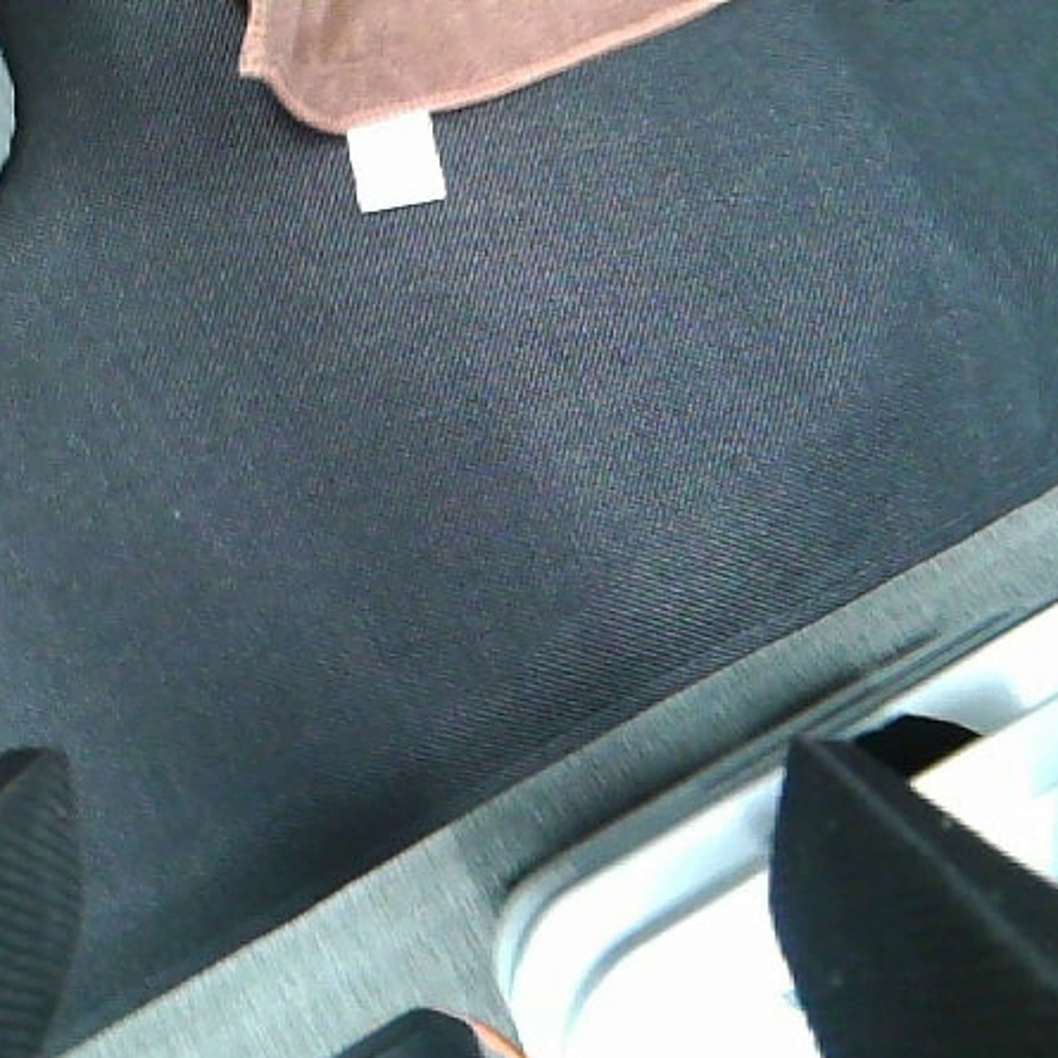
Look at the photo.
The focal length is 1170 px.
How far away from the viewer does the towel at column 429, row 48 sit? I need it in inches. 14.3in
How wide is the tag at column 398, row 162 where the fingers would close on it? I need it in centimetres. 2.7cm
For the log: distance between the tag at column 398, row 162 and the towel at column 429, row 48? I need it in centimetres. 3.8cm
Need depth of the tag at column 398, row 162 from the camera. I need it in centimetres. 35.9cm
